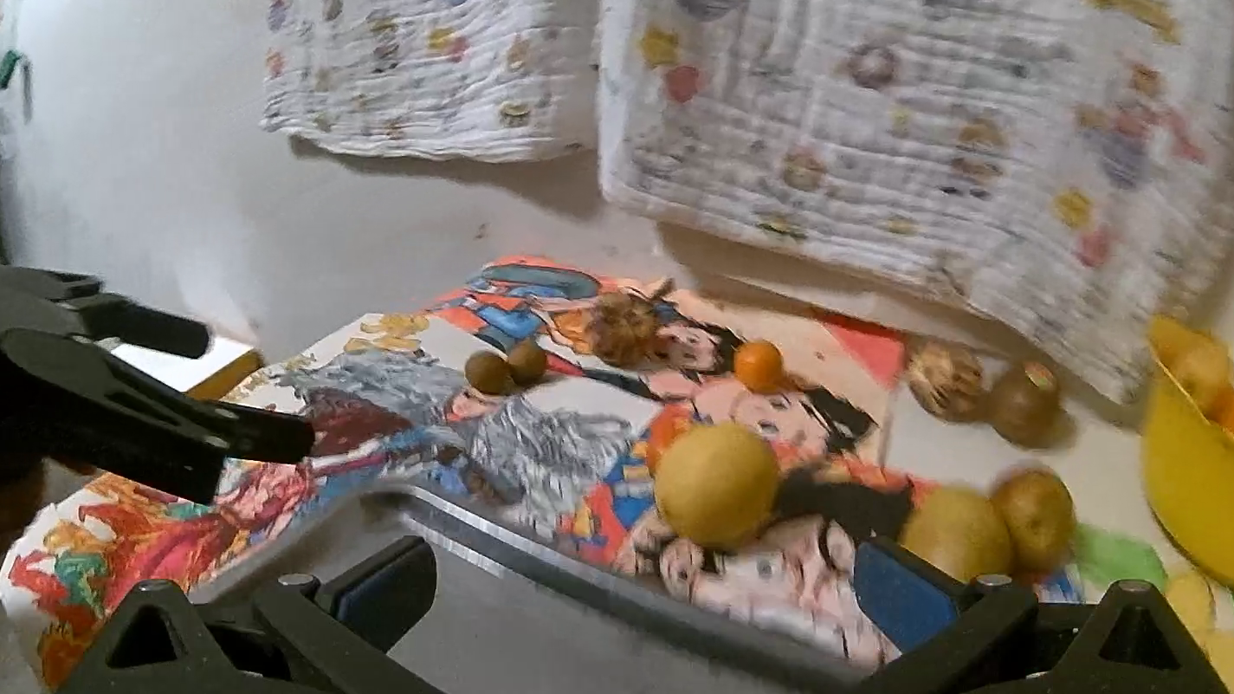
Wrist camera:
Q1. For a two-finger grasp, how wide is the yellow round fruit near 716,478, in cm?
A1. 5.5 centimeters

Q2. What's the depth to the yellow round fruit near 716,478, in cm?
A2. 28.4 centimeters

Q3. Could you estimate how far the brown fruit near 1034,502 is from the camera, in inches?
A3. 10.4 inches

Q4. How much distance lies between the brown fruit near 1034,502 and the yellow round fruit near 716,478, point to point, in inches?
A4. 6.1 inches

